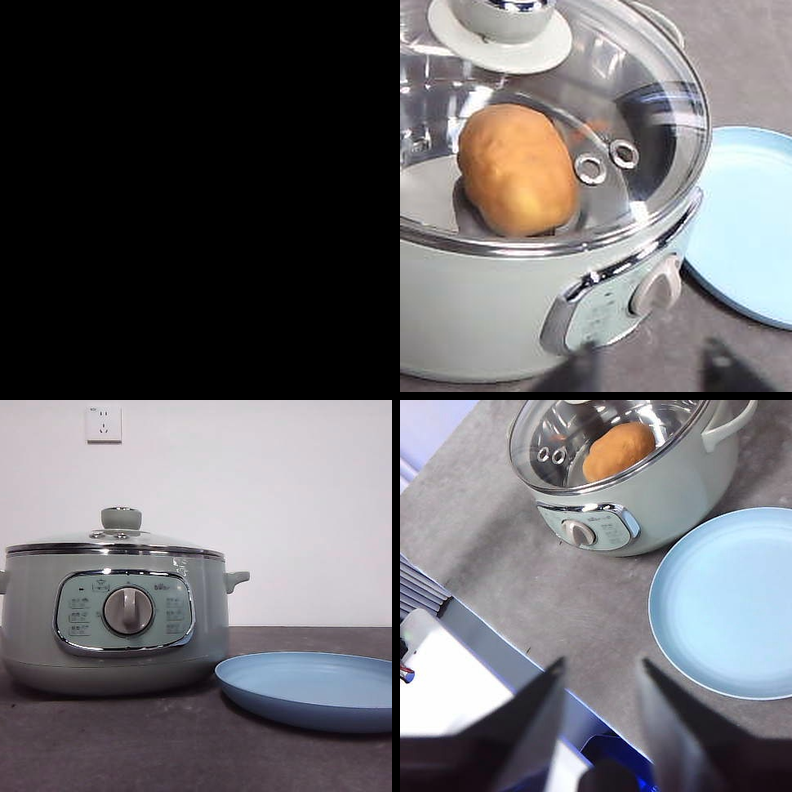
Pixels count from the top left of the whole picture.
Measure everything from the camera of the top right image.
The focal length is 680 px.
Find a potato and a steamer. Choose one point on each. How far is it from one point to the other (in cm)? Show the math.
Potato: at (517, 172), depth ≈ 36.9 cm
Steamer: at (445, 298), depth ≈ 30.8 cm
Gap across the image ≈ 6.5 cm
Depth gap = 36.9 − 30.8 = 6.1 cm
Straight-line distance = √(gap across the image² + depth gap²) = √(6.5² + 6.1²) = 8.9 cm
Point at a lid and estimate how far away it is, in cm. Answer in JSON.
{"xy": [484, 59], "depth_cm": 32.4}
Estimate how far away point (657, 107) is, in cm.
42.3
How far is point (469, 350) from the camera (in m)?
0.341
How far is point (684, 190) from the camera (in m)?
0.354
